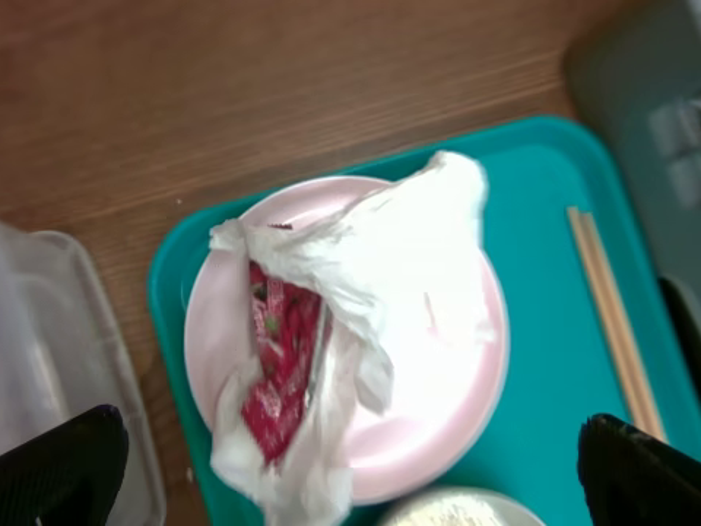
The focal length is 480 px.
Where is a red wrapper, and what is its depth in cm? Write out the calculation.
Position in the image: (286, 304)
Opposite edges: (274, 459), (285, 283)
Apparent span = √((285 - 274)² + (459 - 283)²) = 176 px
Physical span ≈ 8.8 cm
Distance from the camera = focal length · physical span / apparent span = 480 · 8.8 / 176 = 24.0 cm
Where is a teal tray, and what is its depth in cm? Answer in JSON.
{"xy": [546, 161], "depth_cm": 32.3}
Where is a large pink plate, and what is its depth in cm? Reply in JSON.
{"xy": [403, 444], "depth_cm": 28.8}
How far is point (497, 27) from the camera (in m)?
0.336
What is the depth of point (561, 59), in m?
0.338
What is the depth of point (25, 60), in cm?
29.9
